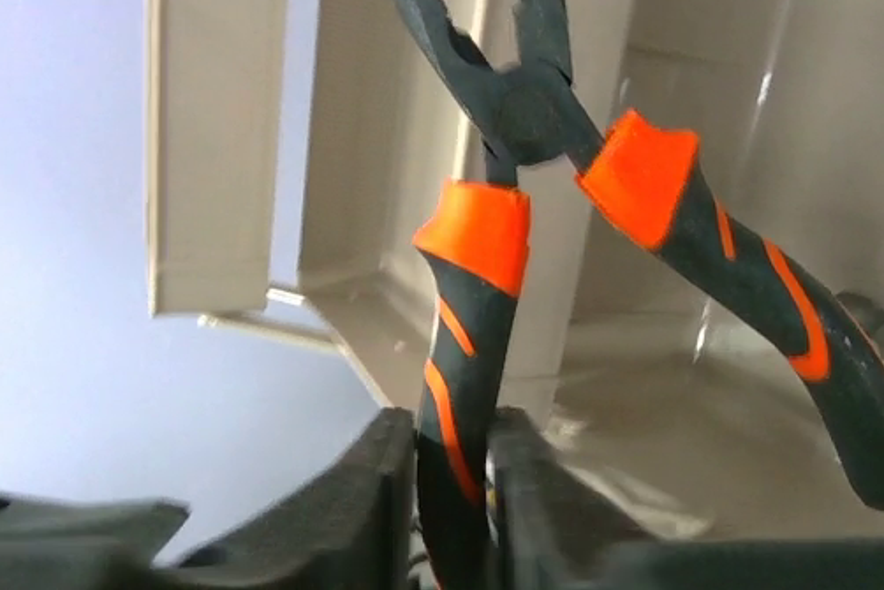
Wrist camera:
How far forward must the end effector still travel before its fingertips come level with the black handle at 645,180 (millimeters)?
11
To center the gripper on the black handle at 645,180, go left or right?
right
